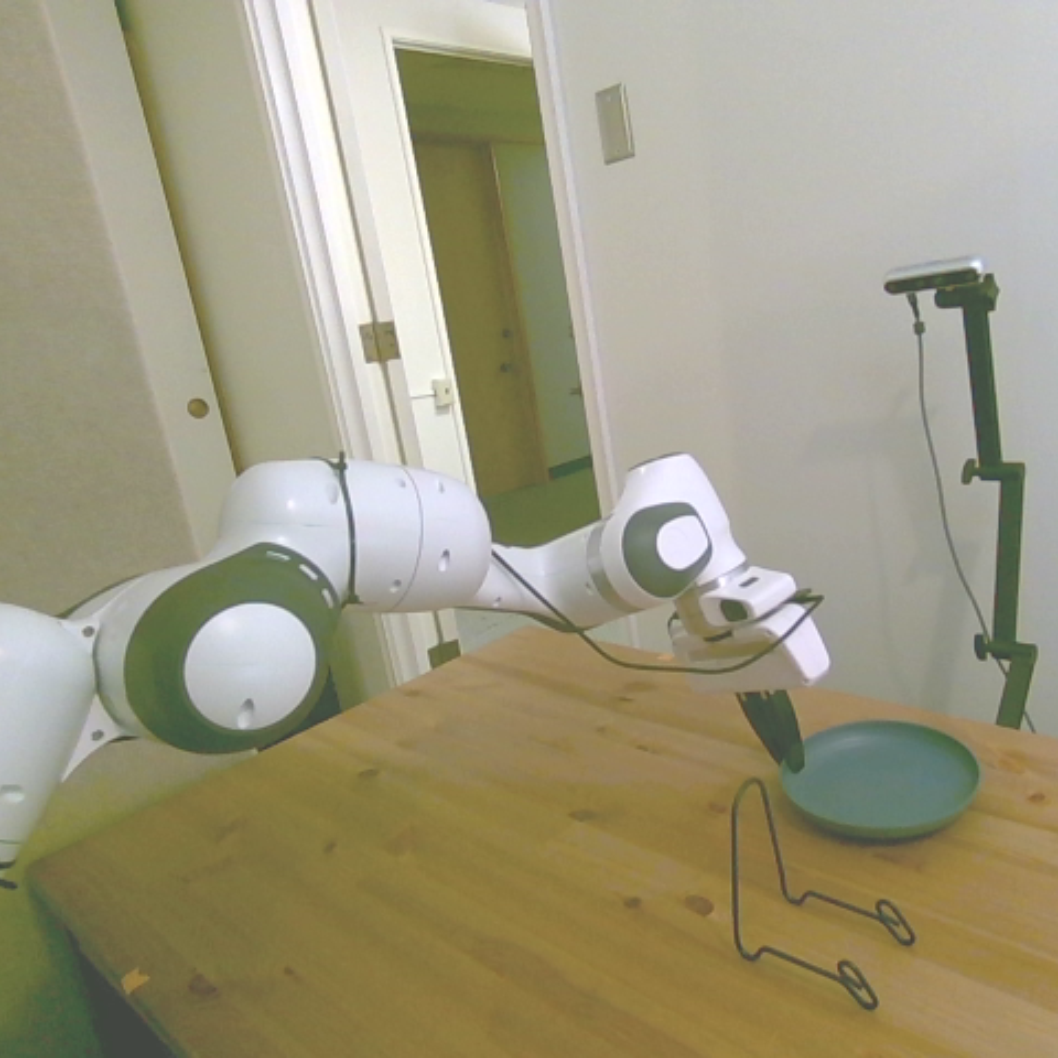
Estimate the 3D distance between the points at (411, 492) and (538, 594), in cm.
24.8
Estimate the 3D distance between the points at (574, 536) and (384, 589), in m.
0.266
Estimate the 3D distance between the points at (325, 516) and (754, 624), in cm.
41.6
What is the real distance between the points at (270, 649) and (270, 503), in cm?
11.3
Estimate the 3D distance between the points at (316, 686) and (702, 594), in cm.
42.9
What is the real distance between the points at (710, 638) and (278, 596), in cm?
47.9
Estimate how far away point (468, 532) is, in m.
0.621
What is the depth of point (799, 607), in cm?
82.5
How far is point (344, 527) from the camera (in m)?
0.555
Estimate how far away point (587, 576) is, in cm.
79.6
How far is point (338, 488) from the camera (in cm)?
56.1
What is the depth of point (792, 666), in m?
0.813
